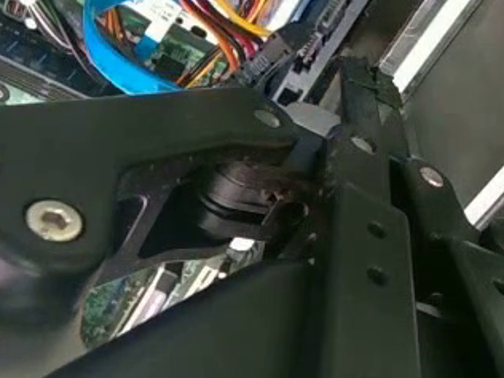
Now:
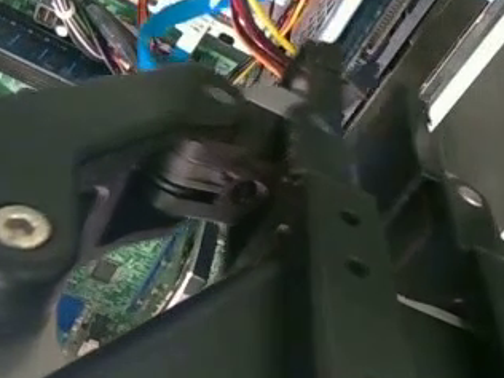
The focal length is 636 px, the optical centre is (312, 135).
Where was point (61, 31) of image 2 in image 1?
[30, 23]
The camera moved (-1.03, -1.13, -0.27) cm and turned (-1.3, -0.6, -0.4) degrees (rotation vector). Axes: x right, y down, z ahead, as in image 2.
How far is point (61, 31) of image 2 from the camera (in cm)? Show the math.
Match in image 1: (30, 23)
Lens distortion: small
Corrected for the turn = (30, 23) rotated by (1.3, 0.6, 0.4) degrees = (38, 7)
Parallax in y = 7 - 31 = -24 px
Pixels from centre = 7 - 135 = -128 px
Depth = (focal length × move down - pixels from centre × move ahead) / parallax = (636 × (-1.13) - (-128) × (-0.27)) / (-24) = (-718.68 - 34.56) / (-24) = -753.24 / (-24) = 31.4 cm
